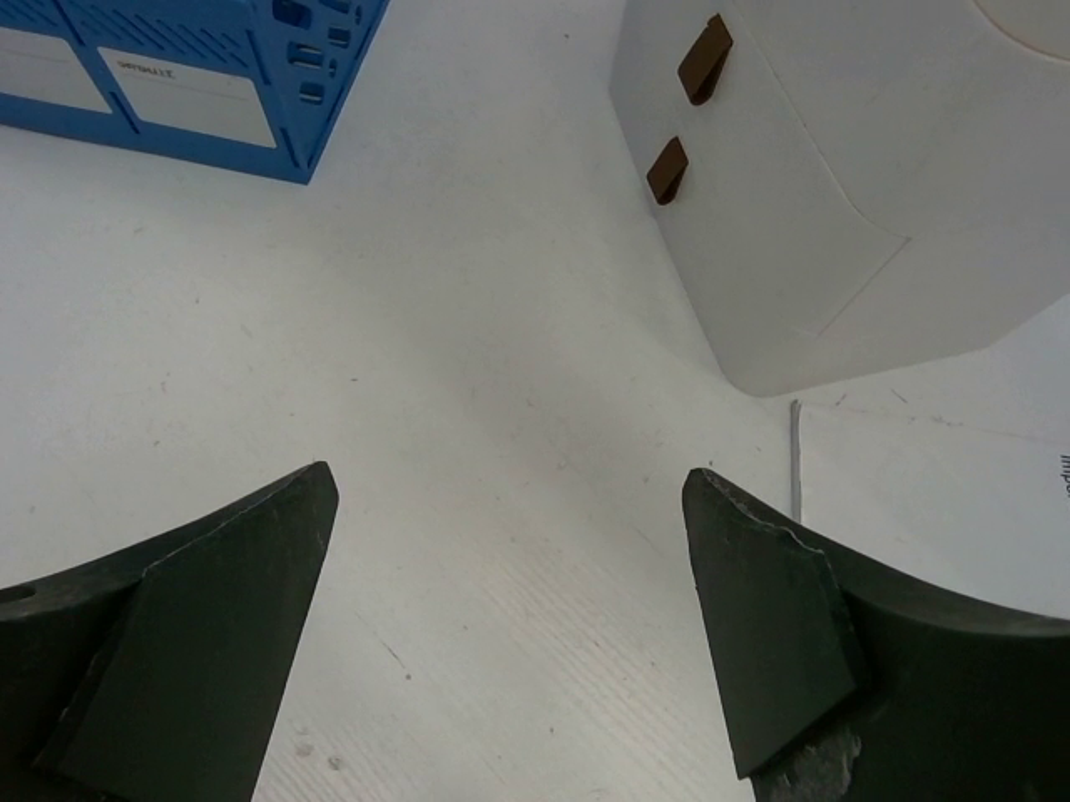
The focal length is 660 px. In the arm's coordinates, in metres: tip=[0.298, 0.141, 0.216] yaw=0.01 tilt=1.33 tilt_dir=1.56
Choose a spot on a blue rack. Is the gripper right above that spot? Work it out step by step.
Blue rack: pixel (236, 84)
Going straight down, the gripper lands at: (492, 614)
Error right in the picture ~ -0.150 m
Error up in the picture ~ 0.264 m
Picture right, in the arm's axes = (cos(yaw), sin(yaw)) = (cos(0.01), sin(0.01)) = (1.000, 0.010)
Picture up, in the arm's axes = (-sin(yaw), cos(yaw)) = (-0.010, 1.000)
Move = error right * picture right + error up * picture up = -0.150 * (1.000, 0.010) + 0.264 * (-0.010, 1.000) = (-0.153, 0.263) m
New position = tip + move = (0.298, 0.141) + (-0.153, 0.263) = (0.145, 0.404) m
Distance to move = sqrt((-0.153)**2 + 0.263**2) = 0.304 m
Lined up (within 0.02 m)? 0.304 >= 0.02, so no
